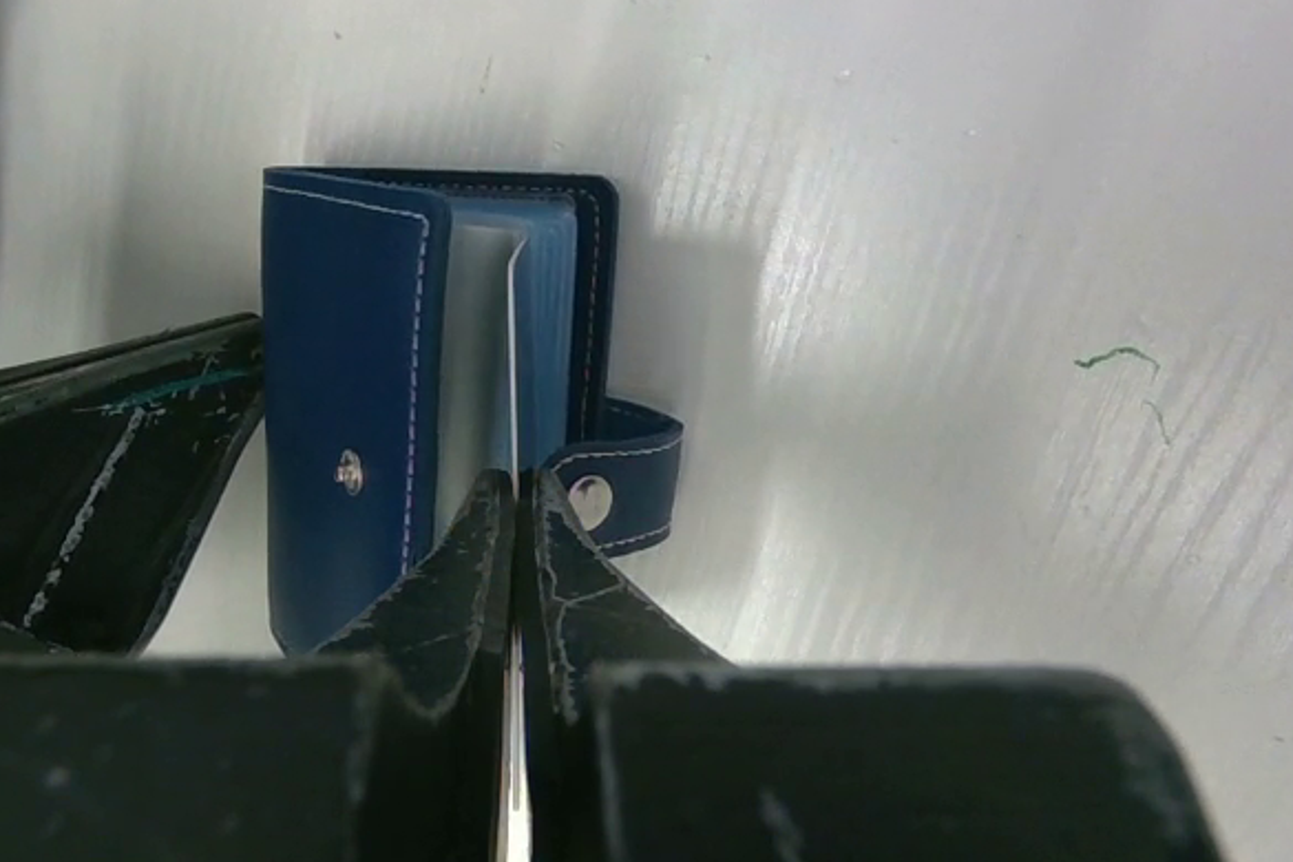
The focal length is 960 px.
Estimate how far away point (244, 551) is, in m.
0.24
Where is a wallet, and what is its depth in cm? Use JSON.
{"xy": [436, 266], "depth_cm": 15.0}
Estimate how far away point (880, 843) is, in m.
0.03
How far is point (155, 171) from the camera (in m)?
0.24
